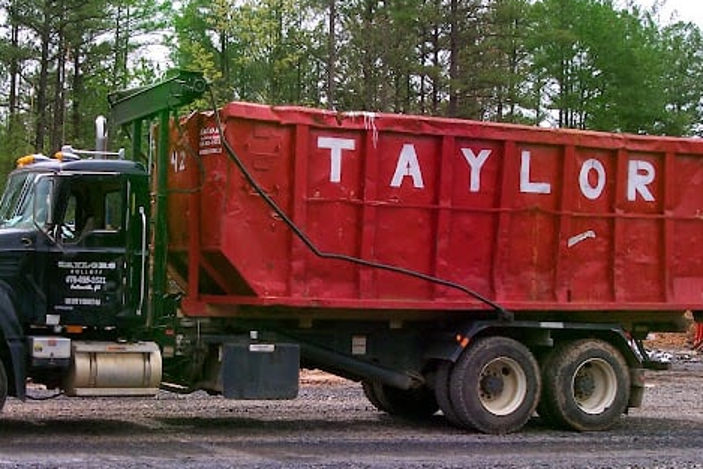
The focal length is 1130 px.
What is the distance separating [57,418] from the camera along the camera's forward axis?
12136mm

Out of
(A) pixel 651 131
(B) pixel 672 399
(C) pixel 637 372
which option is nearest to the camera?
(C) pixel 637 372

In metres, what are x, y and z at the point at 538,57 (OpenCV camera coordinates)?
(8.21, -7.78, 50.50)

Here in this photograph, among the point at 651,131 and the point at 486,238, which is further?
the point at 651,131

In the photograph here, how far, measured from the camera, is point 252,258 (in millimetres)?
10983

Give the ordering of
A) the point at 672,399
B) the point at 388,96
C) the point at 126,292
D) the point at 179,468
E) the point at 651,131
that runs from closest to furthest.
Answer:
the point at 179,468 < the point at 126,292 < the point at 672,399 < the point at 388,96 < the point at 651,131

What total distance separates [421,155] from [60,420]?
4796 mm

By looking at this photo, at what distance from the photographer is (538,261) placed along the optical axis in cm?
1243

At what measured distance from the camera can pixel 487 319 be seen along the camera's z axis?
12.3 meters

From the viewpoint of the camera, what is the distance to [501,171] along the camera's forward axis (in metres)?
12.2

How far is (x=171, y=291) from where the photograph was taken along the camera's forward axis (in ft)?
37.4

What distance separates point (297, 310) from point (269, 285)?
1.89 ft

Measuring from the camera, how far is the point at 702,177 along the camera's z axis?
13.3m

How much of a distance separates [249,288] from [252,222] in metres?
0.64

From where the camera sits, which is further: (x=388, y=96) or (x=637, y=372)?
(x=388, y=96)

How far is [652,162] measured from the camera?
13.0 m

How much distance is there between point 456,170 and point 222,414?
4.00 meters

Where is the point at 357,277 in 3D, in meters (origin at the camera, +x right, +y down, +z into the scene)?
(0.06, 0.44, 11.55)

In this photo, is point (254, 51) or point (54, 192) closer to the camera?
point (54, 192)

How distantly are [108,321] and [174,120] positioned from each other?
7.07ft

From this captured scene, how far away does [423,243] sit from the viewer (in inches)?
468

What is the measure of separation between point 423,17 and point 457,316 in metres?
26.8

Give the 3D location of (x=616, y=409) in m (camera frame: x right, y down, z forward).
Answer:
(2.96, 1.96, 12.89)
